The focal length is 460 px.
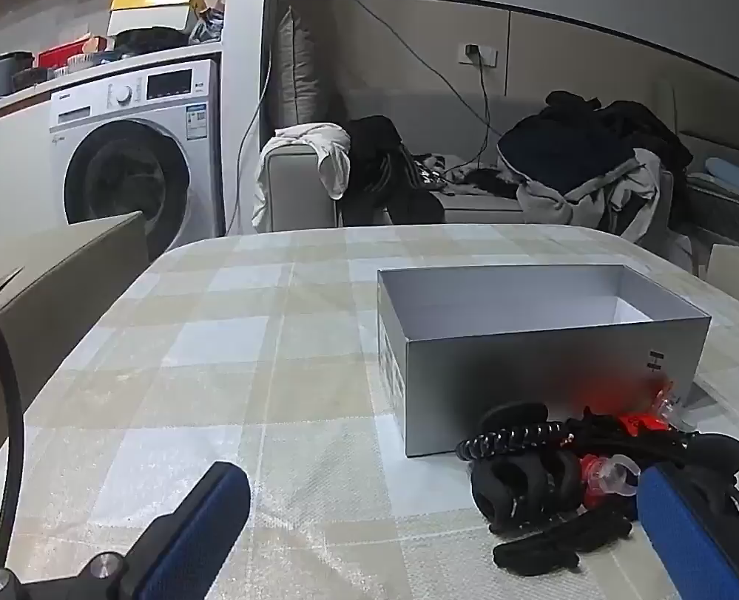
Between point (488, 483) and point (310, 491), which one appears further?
point (310, 491)

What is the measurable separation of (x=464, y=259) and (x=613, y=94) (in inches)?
78.62

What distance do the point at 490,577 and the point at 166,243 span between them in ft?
4.54

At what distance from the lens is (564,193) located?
126.6 centimetres

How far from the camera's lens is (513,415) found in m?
0.18

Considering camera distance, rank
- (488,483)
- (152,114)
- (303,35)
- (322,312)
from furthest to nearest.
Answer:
(303,35) → (152,114) → (322,312) → (488,483)

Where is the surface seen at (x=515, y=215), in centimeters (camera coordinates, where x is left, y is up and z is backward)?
(-42.2, 25.5, -127.9)

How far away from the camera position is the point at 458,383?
20.0 centimetres

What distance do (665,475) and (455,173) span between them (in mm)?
1484

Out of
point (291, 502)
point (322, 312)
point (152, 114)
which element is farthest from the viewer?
point (152, 114)

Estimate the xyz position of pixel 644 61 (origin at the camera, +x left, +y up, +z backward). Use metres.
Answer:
(-1.352, 1.291, -1.810)

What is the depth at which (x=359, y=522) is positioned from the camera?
17.6cm

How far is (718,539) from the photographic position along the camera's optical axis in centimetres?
5.9

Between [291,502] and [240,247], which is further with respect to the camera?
[240,247]

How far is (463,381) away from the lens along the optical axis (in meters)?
0.20

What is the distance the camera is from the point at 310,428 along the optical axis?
238mm

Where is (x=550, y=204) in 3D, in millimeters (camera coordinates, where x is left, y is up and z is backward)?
(-524, 291, -1248)

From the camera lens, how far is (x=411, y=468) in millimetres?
206

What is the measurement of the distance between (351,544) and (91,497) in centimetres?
13.6

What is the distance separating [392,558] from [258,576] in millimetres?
54

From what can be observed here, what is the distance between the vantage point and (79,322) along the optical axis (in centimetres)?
42.8

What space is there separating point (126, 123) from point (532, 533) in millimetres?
1461
